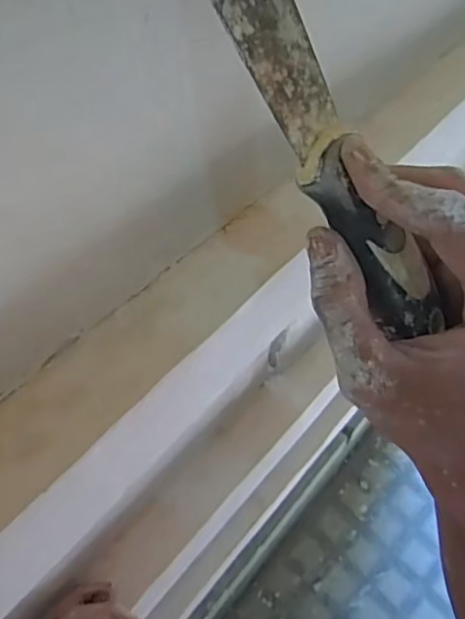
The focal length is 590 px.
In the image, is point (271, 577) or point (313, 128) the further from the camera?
point (271, 577)

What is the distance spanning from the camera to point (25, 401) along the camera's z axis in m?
0.247

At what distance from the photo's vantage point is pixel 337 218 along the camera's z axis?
224 millimetres

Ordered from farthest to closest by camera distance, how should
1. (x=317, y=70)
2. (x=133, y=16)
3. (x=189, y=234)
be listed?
(x=189, y=234), (x=317, y=70), (x=133, y=16)

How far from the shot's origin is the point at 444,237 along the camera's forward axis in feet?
0.667

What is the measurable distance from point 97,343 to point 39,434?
0.155 feet

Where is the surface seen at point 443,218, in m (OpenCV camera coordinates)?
(0.072, -0.031, 0.200)

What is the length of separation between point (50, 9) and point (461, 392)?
0.190m

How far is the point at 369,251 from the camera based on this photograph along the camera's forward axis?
0.225 m

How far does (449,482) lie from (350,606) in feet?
4.518

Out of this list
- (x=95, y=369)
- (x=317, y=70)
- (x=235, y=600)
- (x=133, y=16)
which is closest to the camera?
(x=133, y=16)

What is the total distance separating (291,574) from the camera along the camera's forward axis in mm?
1543

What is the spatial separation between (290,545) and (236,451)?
1.148 metres

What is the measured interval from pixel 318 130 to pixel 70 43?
0.306 ft

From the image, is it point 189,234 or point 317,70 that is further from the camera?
point 189,234

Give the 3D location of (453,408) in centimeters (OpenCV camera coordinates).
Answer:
(8.4, 3.7, 22.9)

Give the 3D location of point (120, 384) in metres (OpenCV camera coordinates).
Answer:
(-0.049, 0.032, 0.256)

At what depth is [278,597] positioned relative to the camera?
146.4 cm

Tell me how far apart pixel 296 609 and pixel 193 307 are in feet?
4.526

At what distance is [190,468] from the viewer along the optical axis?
51.6 cm

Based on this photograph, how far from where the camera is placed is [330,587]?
149.0 cm

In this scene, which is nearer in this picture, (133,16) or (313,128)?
(133,16)

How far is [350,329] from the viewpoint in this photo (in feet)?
0.732
